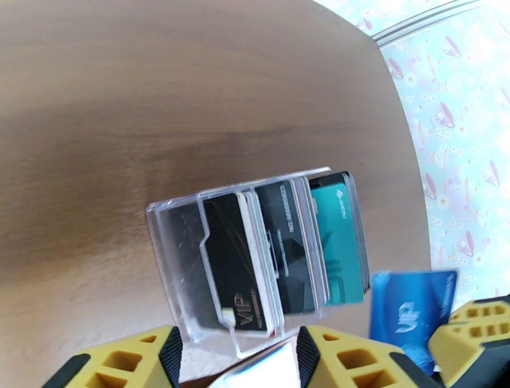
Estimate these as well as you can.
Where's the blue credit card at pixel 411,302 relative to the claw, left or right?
Right.
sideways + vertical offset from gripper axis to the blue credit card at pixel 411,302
Right: 9.5 cm, then down: 2.3 cm.
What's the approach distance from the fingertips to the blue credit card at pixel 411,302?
2.3 cm.
